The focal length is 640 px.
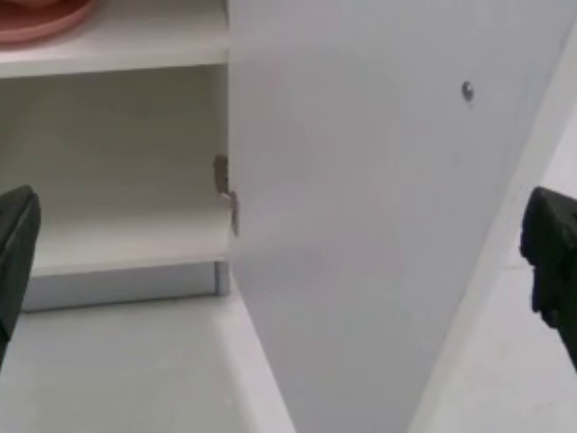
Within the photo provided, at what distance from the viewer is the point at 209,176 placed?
0.917 meters

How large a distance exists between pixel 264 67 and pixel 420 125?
257 mm

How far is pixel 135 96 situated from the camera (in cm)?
102.3

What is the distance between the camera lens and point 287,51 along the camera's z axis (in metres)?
0.474

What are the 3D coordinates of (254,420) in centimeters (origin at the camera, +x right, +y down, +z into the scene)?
(-4.5, 25.5, 79.5)

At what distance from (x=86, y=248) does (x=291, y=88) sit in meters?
0.458

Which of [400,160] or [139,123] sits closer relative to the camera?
[400,160]

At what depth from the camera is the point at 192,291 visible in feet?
3.027

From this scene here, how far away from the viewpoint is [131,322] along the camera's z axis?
883 mm

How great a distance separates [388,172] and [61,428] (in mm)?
611

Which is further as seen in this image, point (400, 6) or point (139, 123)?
point (139, 123)

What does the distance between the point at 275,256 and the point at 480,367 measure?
0.397 metres

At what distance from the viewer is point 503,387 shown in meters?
0.845

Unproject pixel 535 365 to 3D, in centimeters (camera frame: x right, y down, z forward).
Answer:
(32.4, 19.8, 87.1)

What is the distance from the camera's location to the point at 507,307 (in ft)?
3.045

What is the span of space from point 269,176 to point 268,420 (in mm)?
365

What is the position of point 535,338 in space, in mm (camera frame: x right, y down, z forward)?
(333, 167, 897)

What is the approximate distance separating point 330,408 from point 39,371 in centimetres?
46.8

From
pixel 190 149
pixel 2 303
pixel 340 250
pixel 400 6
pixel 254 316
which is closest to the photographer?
pixel 2 303

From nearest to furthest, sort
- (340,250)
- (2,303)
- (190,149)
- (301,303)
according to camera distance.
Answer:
(2,303) → (340,250) → (301,303) → (190,149)

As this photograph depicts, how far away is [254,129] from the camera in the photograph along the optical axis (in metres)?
0.601

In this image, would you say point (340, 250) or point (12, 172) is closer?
point (340, 250)

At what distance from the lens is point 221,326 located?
2.908 ft
